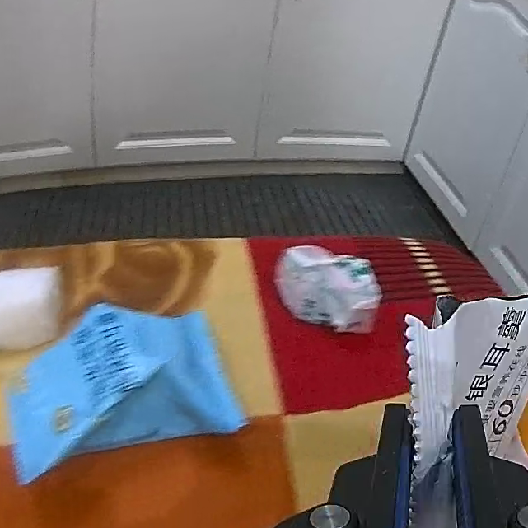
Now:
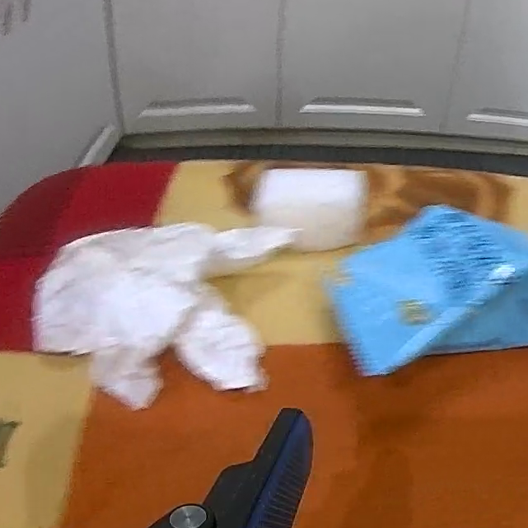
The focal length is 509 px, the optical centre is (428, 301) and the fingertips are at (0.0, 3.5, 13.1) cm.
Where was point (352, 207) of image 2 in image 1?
[43, 307]
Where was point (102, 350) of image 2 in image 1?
out of view
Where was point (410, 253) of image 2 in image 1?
[70, 358]
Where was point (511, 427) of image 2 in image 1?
[158, 513]
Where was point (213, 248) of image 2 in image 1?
out of view
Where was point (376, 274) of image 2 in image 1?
[44, 380]
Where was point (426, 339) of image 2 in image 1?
[66, 446]
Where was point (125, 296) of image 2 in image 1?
out of view
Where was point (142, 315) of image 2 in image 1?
out of view
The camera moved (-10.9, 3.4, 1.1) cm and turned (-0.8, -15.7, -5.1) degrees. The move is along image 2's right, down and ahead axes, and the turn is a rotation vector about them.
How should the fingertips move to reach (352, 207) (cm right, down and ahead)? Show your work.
Match in image 1: (43, 307)
Lens distortion: too large to triangulate
Depth by eye ≈ 26.5 cm
Right of the camera = (x - centre x) × depth / focal length = (352 - 428) × 26.5 / 509 = -4.0 cm
Down from the camera = (y - centre y) × depth / focal length = (207 - 301) × 26.5 / 509 = -4.9 cm
Offset = (right, down, depth) - fingertips = (-4.0, -4.9, 26.5) - (0.0, 3.5, 13.1) = (-4.0, -8.4, 13.4) cm
Between the fingers? no
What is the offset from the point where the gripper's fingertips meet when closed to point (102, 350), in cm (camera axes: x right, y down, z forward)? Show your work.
Match in image 1: out of view, so can't triangulate
Depth by eye ≈ 18.6 cm
Right of the camera ≈ -14.0 cm
Down from the camera ≈ 2.1 cm
Offset = (right, down, depth) - fingertips = (-14.0, 2.1, 18.6) - (0.0, 3.5, 13.1) = (-14.0, -1.4, 5.5) cm
Between the fingers? no
